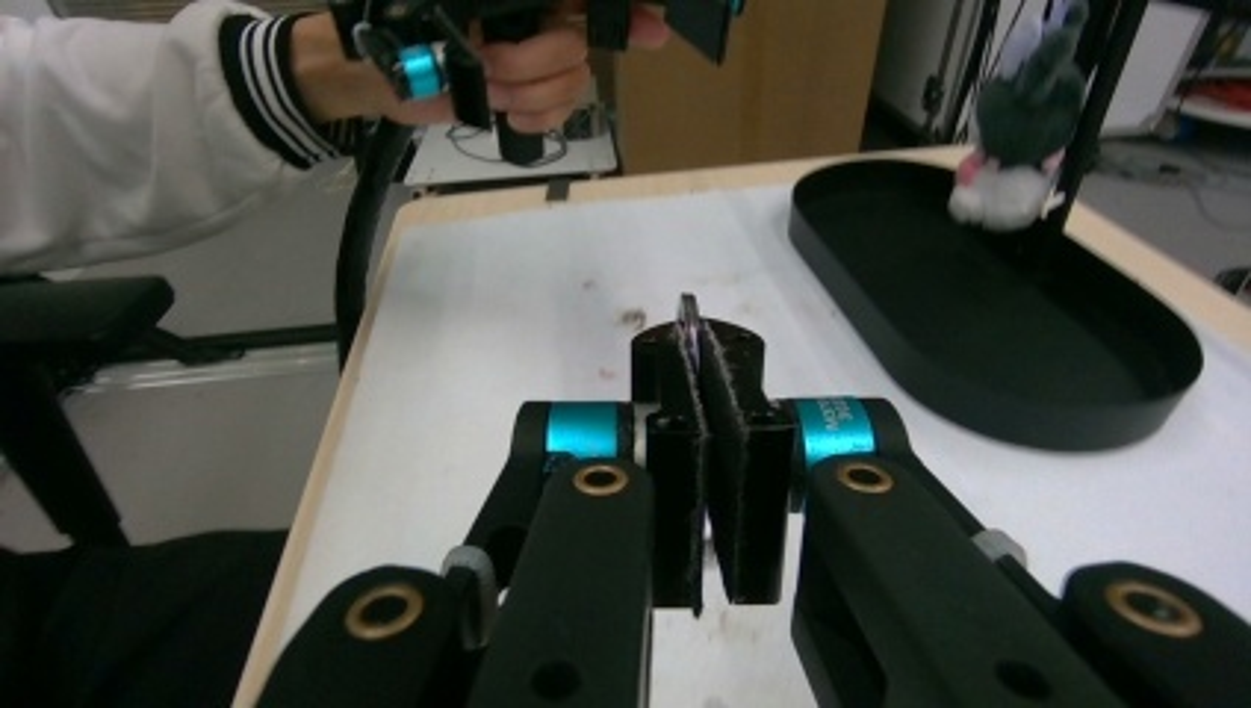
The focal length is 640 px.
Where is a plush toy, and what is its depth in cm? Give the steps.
Location: (1028, 110)
Opposite edges: (981, 97), (1073, 128)
Apparent size = sqrt((1073 - 981)**2 + (128 - 97)**2) = 97 px
Real size ~ 5.3 cm
Distance = focal length * real size / apparent size = 640 * 5.3 / 97 = 35.0 cm
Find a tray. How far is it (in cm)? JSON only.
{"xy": [1010, 328], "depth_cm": 38.4}
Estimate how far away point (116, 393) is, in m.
1.399
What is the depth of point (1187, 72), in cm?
210.8
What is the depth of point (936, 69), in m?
1.944
